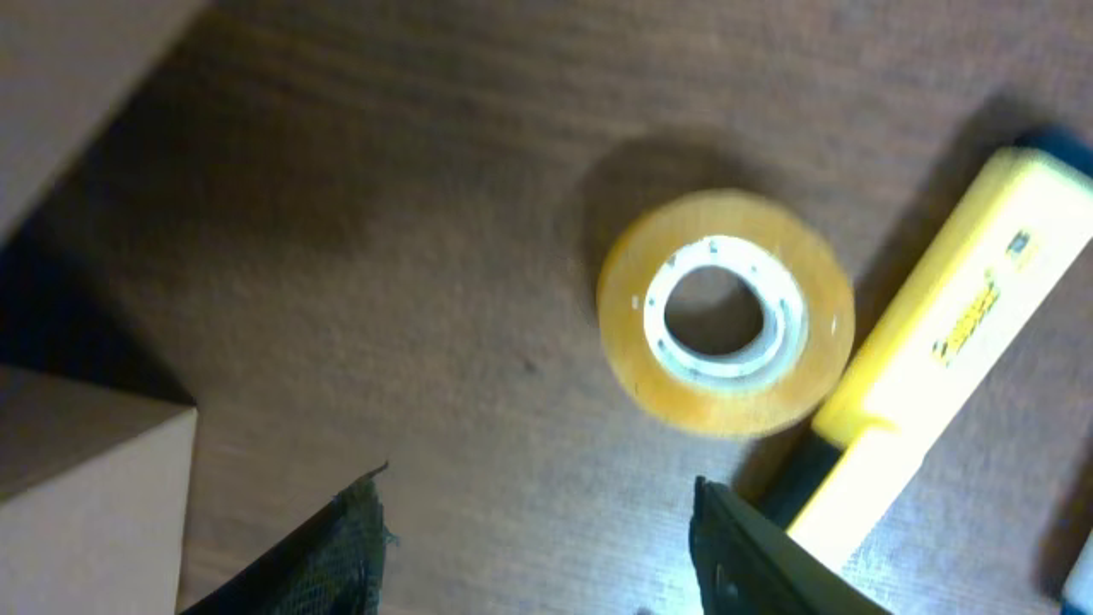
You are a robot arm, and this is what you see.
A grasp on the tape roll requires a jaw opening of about 56 mm.
